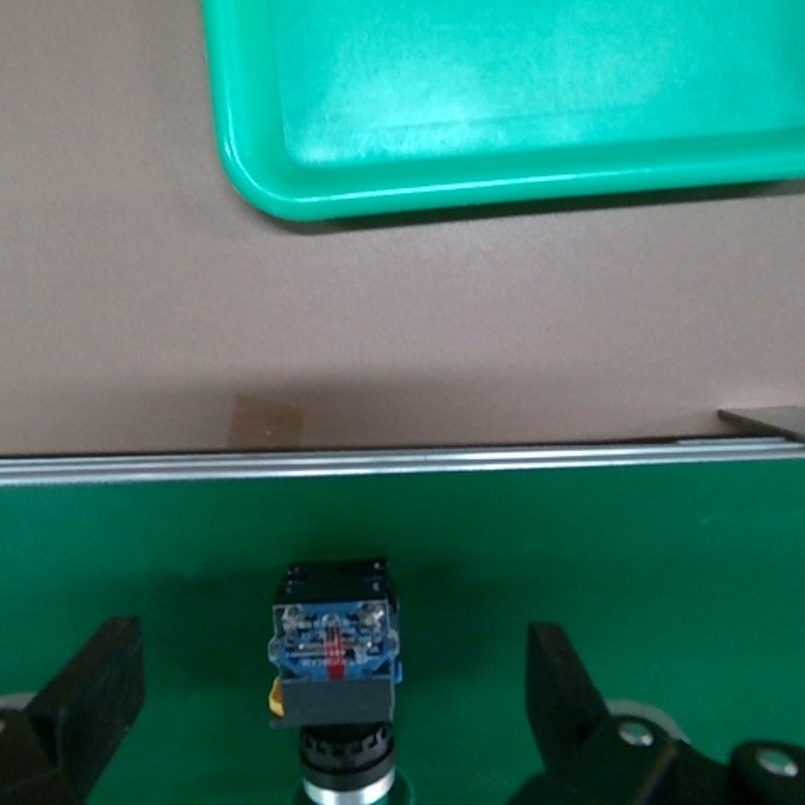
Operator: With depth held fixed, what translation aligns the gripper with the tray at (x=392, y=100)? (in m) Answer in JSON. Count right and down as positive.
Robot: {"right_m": 0.015, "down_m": -0.164}
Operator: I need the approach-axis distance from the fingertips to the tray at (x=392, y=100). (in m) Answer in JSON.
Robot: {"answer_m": 0.106}
